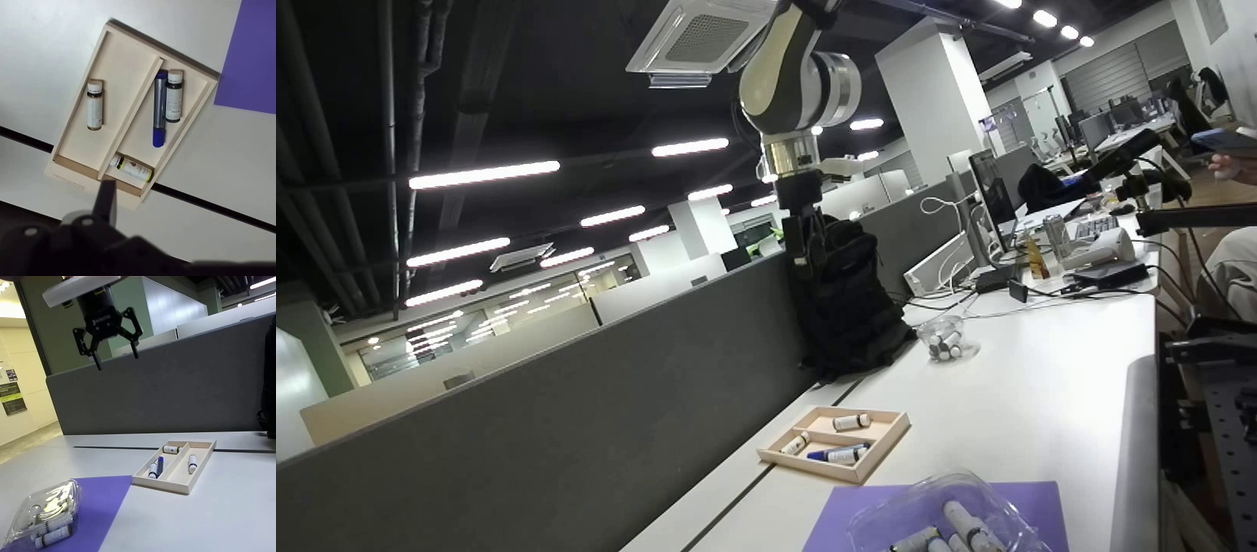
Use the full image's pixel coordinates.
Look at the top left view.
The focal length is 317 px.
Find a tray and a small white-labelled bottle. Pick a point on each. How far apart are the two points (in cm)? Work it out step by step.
Tray: at (130, 56), depth ≈ 47.2 cm
Small white-labelled bottle: at (174, 97), depth ≈ 48.1 cm
Difference across the image ≈ 9.0 cm
Depth difference = 48.1 − 47.2 = 0.9 cm
Distance = √(difference across the image² + depth difference²) = √(9.0² + 0.9²) = 9.0 cm
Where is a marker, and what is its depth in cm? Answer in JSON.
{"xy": [160, 106], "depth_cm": 49.6}
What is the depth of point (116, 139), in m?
0.544
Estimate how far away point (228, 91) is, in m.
0.495
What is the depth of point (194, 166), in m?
0.575
